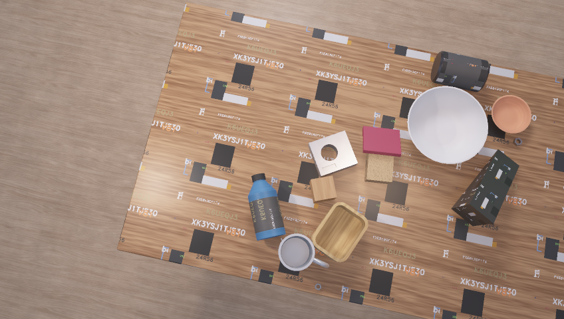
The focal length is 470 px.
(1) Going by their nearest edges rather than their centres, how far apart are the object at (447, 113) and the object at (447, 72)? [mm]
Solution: 11
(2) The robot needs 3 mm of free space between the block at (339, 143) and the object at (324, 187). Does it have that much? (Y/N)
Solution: Y
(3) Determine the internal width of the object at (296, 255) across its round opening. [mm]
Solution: 64
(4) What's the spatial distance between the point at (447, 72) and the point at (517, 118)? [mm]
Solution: 210
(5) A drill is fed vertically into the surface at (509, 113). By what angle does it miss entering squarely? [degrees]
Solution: 0
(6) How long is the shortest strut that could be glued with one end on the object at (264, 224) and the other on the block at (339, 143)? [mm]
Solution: 105
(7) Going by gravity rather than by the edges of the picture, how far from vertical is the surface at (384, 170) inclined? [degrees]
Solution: 90
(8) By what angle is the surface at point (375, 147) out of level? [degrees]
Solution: 25
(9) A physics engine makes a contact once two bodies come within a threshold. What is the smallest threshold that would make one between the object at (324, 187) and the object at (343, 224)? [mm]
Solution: 11
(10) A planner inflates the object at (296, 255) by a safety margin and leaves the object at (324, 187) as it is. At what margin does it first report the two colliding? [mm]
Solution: 79
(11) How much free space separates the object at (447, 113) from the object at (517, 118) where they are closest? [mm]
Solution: 35
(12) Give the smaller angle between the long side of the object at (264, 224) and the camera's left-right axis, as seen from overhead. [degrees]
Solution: 78
